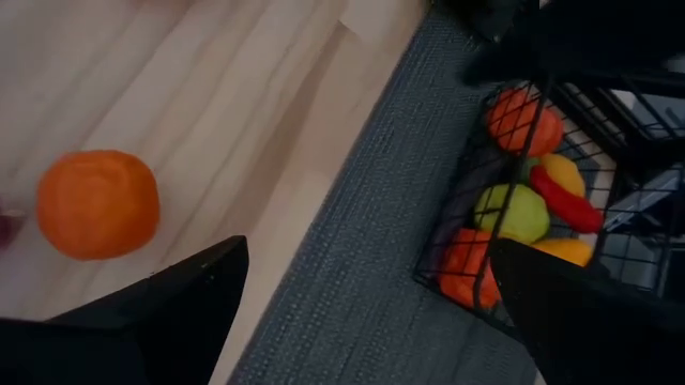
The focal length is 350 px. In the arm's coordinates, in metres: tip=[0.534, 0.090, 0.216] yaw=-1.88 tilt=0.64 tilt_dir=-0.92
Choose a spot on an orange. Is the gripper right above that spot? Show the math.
Orange: at (99, 203)
Spot straight below the gripper: (259, 254)
Error right in the image ≈ -0.108 m
Error up in the image ≈ 0.030 m
Image right, in the arm's axes = (cos(yaw), sin(yaw)) = (cos(-1.88), sin(-1.88)) = (-0.304, -0.953)
Image up, in the arm's axes = (-sin(yaw), cos(yaw)) = (0.953, -0.304)
Move = error right * image right + error up * image up = -0.108 * (-0.304, -0.953) + 0.030 * (0.953, -0.304) = (0.061, 0.094) m
New position = tip + move = (0.534, 0.090) + (0.061, 0.094) = (0.595, 0.184) m
Length of the move = sqrt(0.061^2 + 0.094^2) = 0.112 m
Lined up (within 0.02 m)? 0.112 >= 0.02, so no
